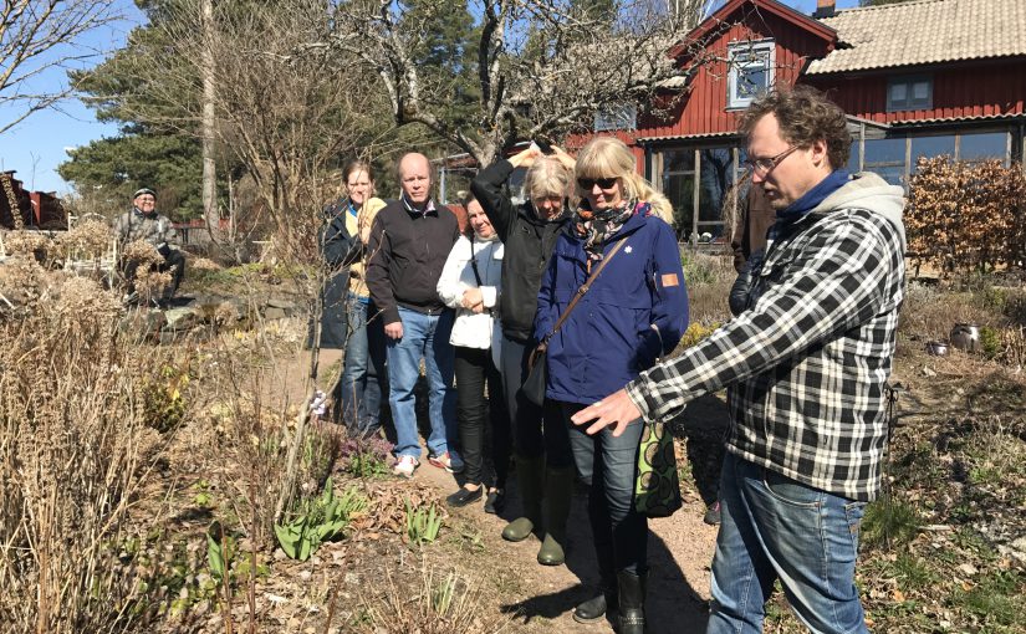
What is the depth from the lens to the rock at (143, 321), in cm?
448.0
